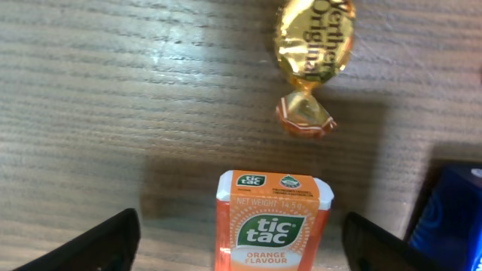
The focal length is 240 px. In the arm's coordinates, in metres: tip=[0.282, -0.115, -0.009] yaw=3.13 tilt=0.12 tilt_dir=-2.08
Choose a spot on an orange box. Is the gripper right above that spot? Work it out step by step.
Orange box: pixel (273, 214)
Where the gripper would land: (236, 226)
Error right in the picture ≈ 0.013 m
Error up in the picture ≈ 0.013 m
Picture right, in the arm's axes = (cos(yaw), sin(yaw)) = (cos(3.13), sin(3.13)) = (-1.000, 0.012)
Picture up, in the arm's axes = (-sin(yaw), cos(yaw)) = (-0.012, -1.000)
Move = error right * picture right + error up * picture up = 0.013 * (-1.000, 0.012) + 0.013 * (-0.012, -1.000) = (-0.013, -0.013) m
Goal = tip + move = (0.282, -0.115) + (-0.013, -0.013) = (0.269, -0.128) m
Distance to move = sqrt((-0.013)^2 + (-0.013)^2) = 0.018 m
Lined up (within 0.02 m)? 0.018 < 0.02, so yes
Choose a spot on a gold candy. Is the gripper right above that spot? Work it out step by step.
Gold candy: pixel (310, 41)
Where the gripper would land: (236, 226)
Error right in the picture ≈ 0.021 m
Error up in the picture ≈ 0.068 m
Picture right, in the arm's axes = (cos(yaw), sin(yaw)) = (cos(3.13), sin(3.13)) = (-1.000, 0.012)
Picture up, in the arm's axes = (-sin(yaw), cos(yaw)) = (-0.012, -1.000)
Move = error right * picture right + error up * picture up = 0.021 * (-1.000, 0.012) + 0.068 * (-0.012, -1.000) = (-0.022, -0.068) m
Goal = tip + move = (0.282, -0.115) + (-0.022, -0.068) = (0.260, -0.183) m
Distance to move = sqrt((-0.022)^2 + (-0.068)^2) = 0.071 m
Lined up (within 0.02 m)? 0.071 >= 0.02, so no
